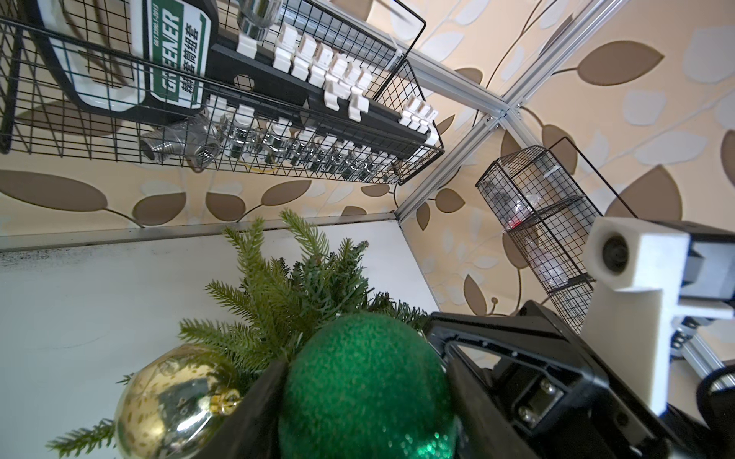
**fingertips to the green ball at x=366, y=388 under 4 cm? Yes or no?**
Yes.

